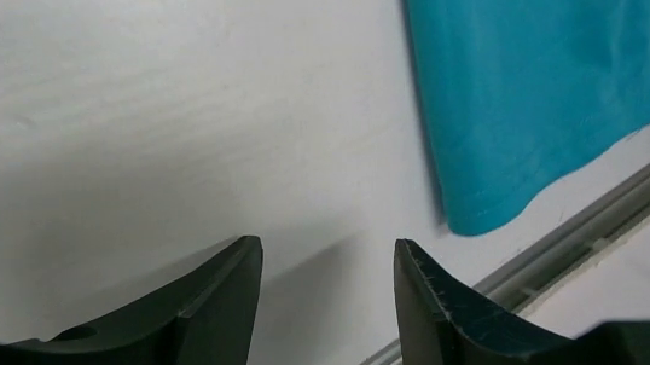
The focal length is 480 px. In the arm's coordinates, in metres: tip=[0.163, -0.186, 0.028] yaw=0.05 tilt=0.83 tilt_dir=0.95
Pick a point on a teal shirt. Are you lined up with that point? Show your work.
Teal shirt: at (545, 46)
Where the gripper would land if it went straight down: (298, 233)
Gap right in the picture ≈ 0.114 m
Gap up in the picture ≈ 0.063 m
Picture right, in the arm's axes = (cos(yaw), sin(yaw)) = (cos(0.05), sin(0.05)) = (0.999, 0.050)
Picture up, in the arm's axes = (-sin(yaw), cos(yaw)) = (-0.050, 0.999)
Move = gap right * picture right + gap up * picture up = 0.114 * (0.999, 0.050) + 0.063 * (-0.050, 0.999) = (0.111, 0.069) m
Target = tip + move = (0.163, -0.186) + (0.111, 0.069) = (0.274, -0.117) m
Length of the move = sqrt(0.111^2 + 0.069^2) = 0.131 m
Lined up (within 0.02 m)? 0.131 >= 0.02, so no
